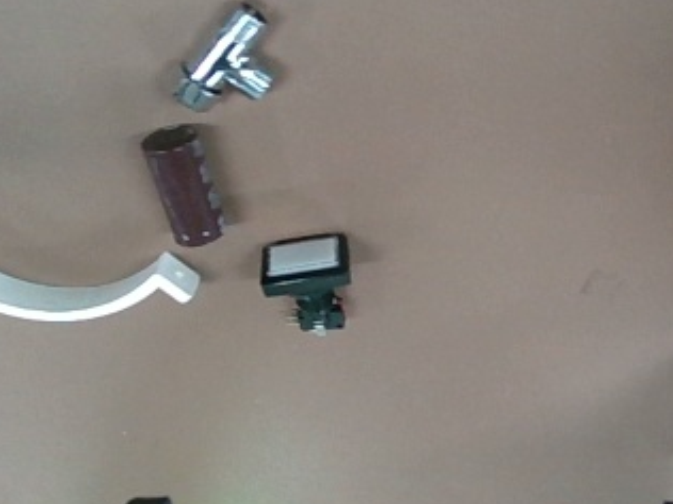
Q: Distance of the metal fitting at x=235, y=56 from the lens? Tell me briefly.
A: 0.419 m or so.
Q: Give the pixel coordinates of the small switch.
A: x=307, y=277
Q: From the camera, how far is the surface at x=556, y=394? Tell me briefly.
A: Roughly 0.567 m.
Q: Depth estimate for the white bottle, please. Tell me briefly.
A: No white bottle in view, so I can't say.
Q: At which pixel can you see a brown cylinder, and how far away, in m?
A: x=186, y=186, 0.453 m
